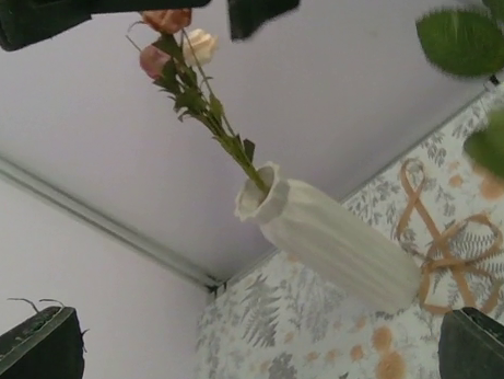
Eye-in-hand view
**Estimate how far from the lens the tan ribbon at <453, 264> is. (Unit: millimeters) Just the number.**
551

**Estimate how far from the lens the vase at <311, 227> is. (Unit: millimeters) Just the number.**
495

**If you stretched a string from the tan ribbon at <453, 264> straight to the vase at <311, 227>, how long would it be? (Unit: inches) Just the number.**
7.5

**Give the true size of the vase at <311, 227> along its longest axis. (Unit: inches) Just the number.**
9.8

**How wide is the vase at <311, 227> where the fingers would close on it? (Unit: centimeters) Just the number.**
7.5

